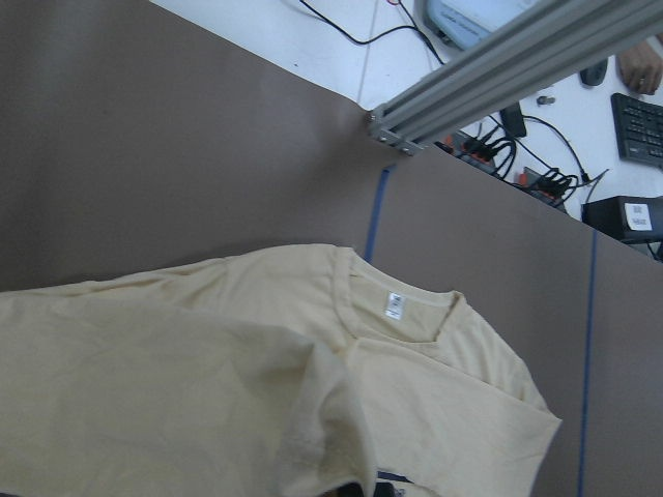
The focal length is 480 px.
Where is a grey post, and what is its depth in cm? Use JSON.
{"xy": [497, 62], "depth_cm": 39.2}
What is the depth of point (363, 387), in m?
0.48
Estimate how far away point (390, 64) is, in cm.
70.8
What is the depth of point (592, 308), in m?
0.70
